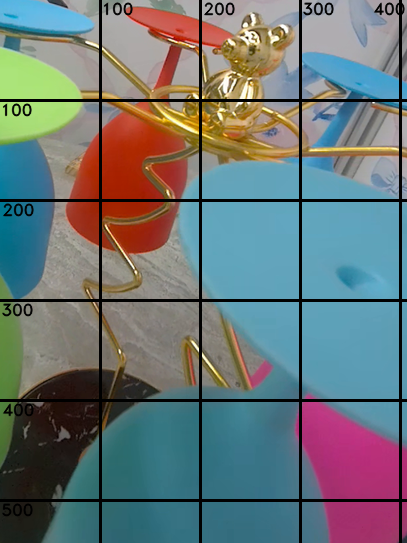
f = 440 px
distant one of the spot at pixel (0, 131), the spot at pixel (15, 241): The spot at pixel (15, 241).
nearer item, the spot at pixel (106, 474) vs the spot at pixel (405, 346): The spot at pixel (405, 346).
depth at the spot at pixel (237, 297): 3 inches.
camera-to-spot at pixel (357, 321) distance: 3 inches.
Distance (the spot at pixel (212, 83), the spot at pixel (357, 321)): 5 inches.
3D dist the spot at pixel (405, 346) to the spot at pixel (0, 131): 4 inches.
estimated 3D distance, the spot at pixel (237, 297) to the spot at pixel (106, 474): 4 inches.
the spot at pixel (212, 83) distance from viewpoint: 7 inches.
